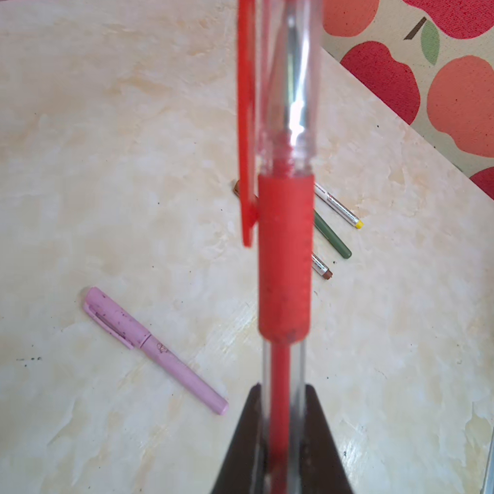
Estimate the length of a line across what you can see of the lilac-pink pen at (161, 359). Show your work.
True size ≈ 13.6 cm
Opposite edges: (86, 295), (224, 412)
Size in the image = sqrt((224 - 86)^2 + (412 - 295)^2) = 181 px
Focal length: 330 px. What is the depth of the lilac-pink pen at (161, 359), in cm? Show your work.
Distance from the camera = focal length * true size / size in the image = 330 * 13.6 / 181 = 24.8 cm
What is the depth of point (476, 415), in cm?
33.8
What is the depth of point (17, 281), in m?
0.252
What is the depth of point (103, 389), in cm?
23.8
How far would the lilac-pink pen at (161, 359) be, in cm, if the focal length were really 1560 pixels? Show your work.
Distance from the camera = focal length * true size / size in the image = 1560 * 13.6 / 181 = 117.2 cm
